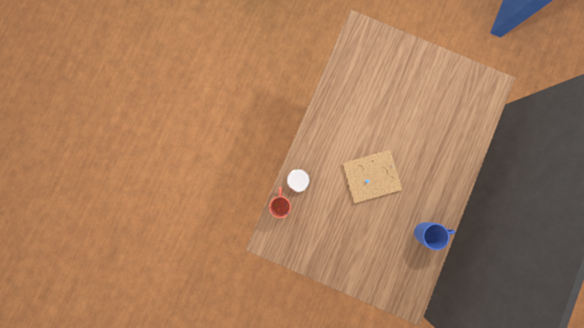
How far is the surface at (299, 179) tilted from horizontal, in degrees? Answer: 0°.
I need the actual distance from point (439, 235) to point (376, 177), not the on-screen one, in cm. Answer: 31.2 cm.
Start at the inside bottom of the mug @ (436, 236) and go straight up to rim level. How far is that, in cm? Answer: 10.0 cm.
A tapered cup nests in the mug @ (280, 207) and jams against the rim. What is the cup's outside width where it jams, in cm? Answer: 7.1 cm.
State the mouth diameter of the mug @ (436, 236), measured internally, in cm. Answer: 8.4 cm.
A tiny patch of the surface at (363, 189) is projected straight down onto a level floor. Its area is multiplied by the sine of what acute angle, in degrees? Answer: 90°.
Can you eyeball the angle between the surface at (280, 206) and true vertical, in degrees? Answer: 90°.
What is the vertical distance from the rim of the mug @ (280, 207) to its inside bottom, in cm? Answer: 7.4 cm.
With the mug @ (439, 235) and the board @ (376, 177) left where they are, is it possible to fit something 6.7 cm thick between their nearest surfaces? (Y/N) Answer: Y.
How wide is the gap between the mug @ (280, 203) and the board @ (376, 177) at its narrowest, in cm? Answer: 23.7 cm.
